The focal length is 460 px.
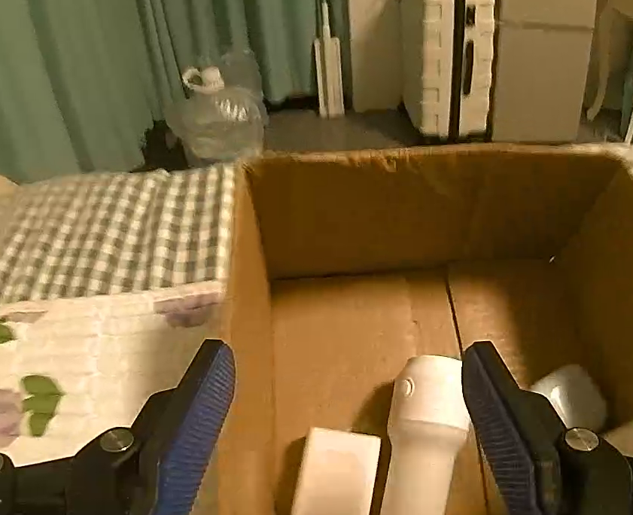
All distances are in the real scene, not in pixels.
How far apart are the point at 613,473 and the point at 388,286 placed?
0.786 feet

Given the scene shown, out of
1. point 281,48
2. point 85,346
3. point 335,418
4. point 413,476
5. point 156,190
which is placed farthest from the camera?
point 281,48

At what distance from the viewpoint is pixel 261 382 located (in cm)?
22.7

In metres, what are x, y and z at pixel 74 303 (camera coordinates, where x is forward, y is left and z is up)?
(0.309, 0.179, -0.036)

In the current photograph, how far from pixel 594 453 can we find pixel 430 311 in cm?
22.4

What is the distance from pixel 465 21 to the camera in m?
1.36

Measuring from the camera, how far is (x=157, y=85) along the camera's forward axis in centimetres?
194.1

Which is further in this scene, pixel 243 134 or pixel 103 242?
pixel 243 134

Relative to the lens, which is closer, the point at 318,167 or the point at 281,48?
the point at 318,167

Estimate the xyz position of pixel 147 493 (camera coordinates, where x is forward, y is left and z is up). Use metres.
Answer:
(0.069, 0.030, -0.041)

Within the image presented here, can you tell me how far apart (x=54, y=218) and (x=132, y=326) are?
171 mm

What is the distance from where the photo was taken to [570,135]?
65.29 inches

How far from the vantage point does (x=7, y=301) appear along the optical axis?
311 mm

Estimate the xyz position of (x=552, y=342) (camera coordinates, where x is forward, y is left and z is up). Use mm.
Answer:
(273, -154, -58)

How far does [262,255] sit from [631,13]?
6.200 feet

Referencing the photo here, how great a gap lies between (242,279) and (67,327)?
0.579 feet

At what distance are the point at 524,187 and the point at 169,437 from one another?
0.23 metres

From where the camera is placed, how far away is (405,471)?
21.4cm

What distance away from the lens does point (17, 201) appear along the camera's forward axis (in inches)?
16.76

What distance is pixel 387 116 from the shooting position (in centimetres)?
199.3

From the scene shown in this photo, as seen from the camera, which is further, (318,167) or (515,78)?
(515,78)

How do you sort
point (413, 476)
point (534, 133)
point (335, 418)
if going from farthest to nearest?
1. point (534, 133)
2. point (335, 418)
3. point (413, 476)

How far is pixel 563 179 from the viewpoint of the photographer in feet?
0.78
